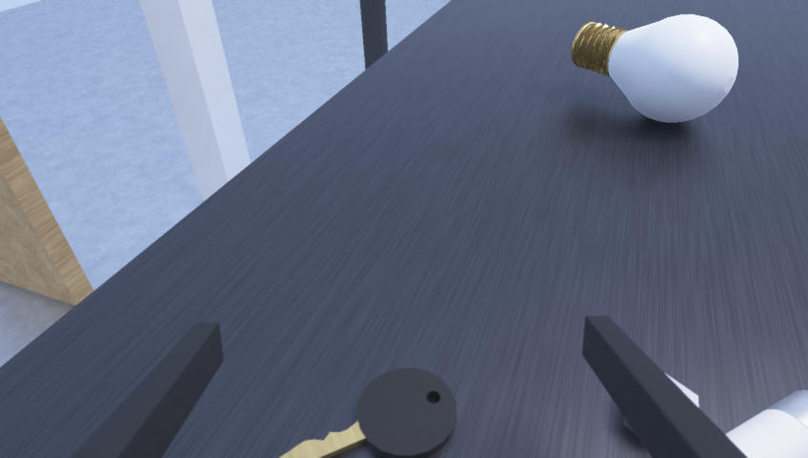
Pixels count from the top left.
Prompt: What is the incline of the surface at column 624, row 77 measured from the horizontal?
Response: About 81 deg.

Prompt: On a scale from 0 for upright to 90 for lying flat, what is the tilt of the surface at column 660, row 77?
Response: About 8 deg.

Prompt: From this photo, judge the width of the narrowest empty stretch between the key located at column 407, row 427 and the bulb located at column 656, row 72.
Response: About 18.9 centimeters.

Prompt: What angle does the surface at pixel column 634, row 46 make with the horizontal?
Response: About 60 deg.

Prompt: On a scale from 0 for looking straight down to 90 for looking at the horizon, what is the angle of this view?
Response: About 53 deg.

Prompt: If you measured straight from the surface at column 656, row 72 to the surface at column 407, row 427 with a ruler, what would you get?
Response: About 20.8 centimeters.

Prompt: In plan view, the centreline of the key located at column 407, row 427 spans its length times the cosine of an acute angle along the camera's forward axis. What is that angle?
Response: About 47 deg.

